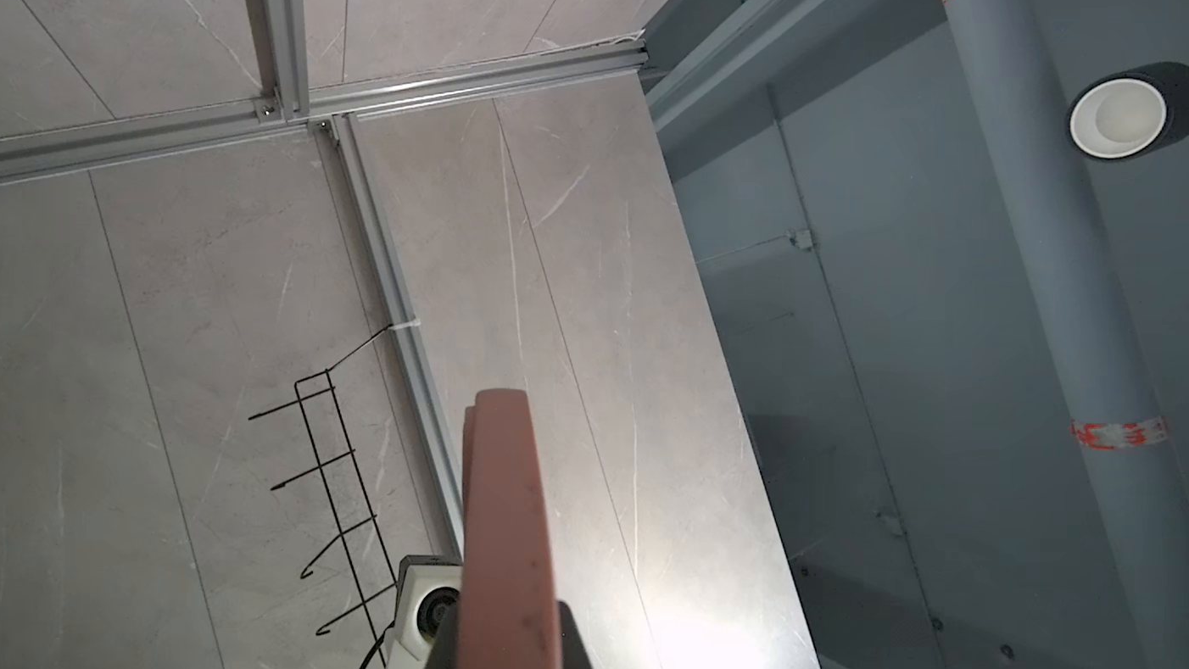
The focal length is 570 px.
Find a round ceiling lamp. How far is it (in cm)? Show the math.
Position in the image: (1147, 106)
Edges: (1126, 70), (1152, 150)
Apparent size = √((1152 − 1126)² + (150 − 70)²) = 84 px
Actual size ≈ 16.5 cm
Depth = focal length × actual size ÷ apparent size = 570 × 16.5 ÷ 84 = 112.0 cm
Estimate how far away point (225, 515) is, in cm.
65.8
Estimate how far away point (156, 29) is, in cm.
52.2
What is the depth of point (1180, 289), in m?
1.868
